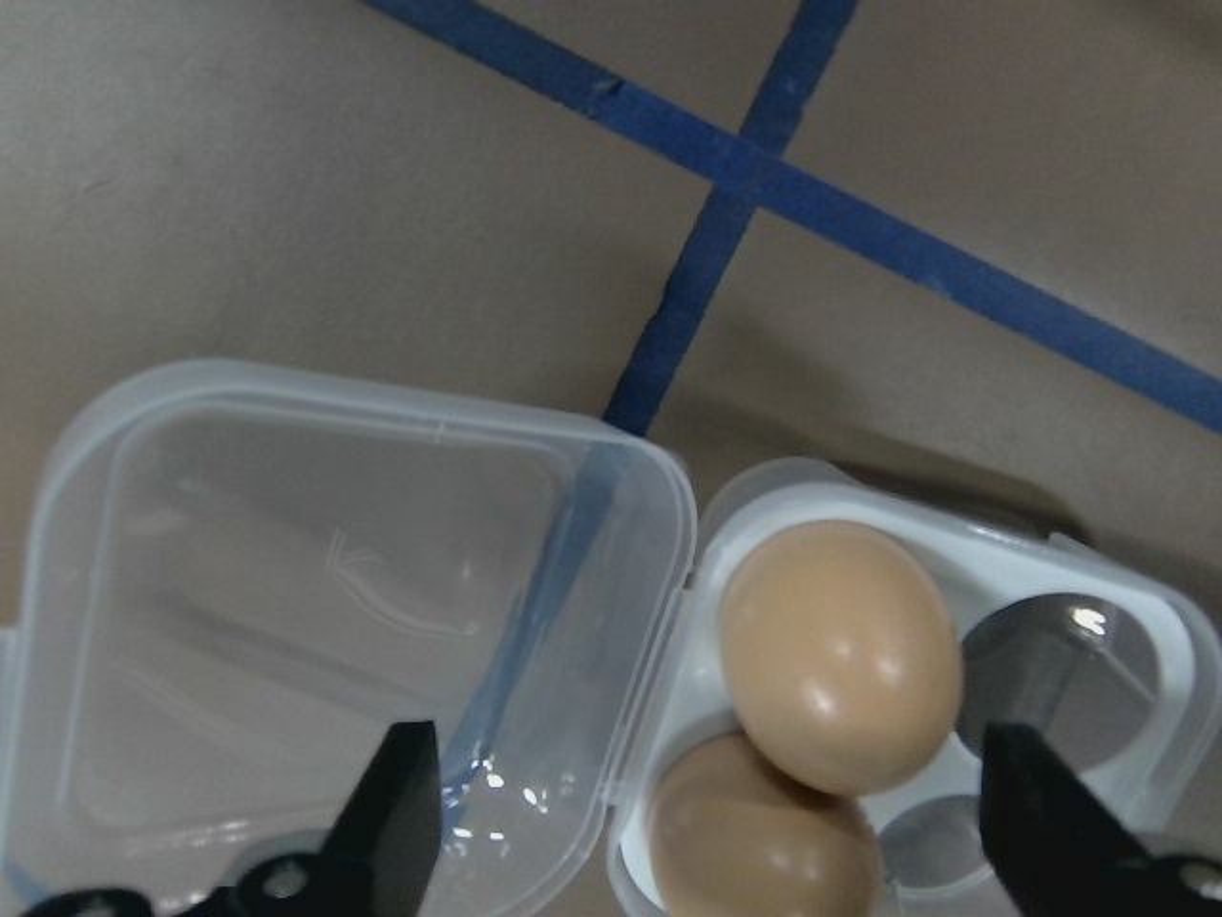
Question: Of the left or right border of the picture, which does the egg tray at (x=1121, y=688) sit nearer to?
Answer: Right

Question: Splitting the image down the middle and listing items per half, on which half's list, right or left, does the egg tray at (x=1121, y=688) appear?
Answer: Right

